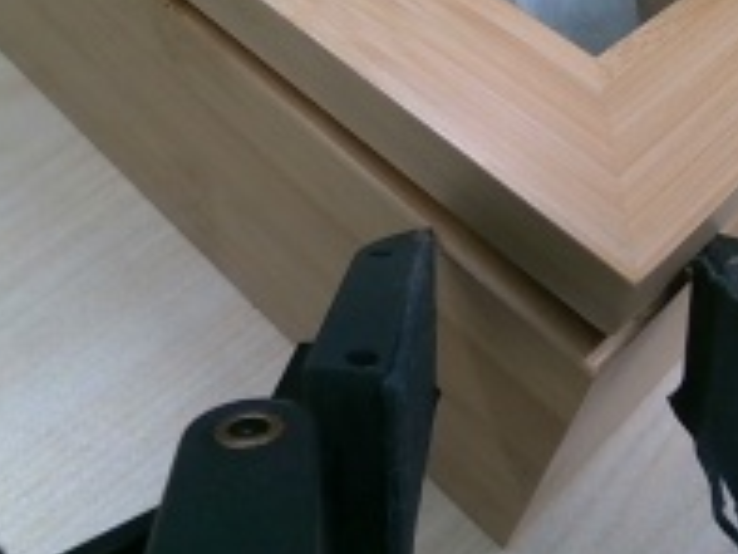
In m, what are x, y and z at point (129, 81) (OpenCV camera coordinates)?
(-0.044, -0.037, 0.161)

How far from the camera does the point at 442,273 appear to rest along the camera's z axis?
0.312 ft

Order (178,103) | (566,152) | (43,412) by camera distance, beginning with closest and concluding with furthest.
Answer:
(566,152)
(178,103)
(43,412)

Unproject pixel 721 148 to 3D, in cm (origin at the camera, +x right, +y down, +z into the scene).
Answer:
(4.1, -1.5, 9.1)

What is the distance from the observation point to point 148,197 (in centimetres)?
20.0

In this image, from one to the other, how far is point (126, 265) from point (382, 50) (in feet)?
0.364

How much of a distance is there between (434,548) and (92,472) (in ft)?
0.218

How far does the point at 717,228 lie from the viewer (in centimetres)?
8.1

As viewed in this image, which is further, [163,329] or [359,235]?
[163,329]

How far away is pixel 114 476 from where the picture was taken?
0.541 ft

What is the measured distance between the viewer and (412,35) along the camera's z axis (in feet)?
0.327

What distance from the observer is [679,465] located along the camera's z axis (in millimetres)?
163

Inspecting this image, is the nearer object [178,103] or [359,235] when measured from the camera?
[359,235]

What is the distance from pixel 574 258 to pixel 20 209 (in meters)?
0.152

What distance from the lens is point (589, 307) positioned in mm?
85

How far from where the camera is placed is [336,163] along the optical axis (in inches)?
4.34

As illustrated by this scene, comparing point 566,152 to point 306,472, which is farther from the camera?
point 566,152

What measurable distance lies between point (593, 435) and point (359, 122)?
0.068 m

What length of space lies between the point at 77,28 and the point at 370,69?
9.3 centimetres

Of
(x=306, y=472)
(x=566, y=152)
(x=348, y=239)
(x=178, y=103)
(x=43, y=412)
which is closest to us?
(x=306, y=472)

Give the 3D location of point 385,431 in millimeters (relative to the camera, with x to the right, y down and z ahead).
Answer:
(2, 14, 75)

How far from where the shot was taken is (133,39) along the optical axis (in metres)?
0.147
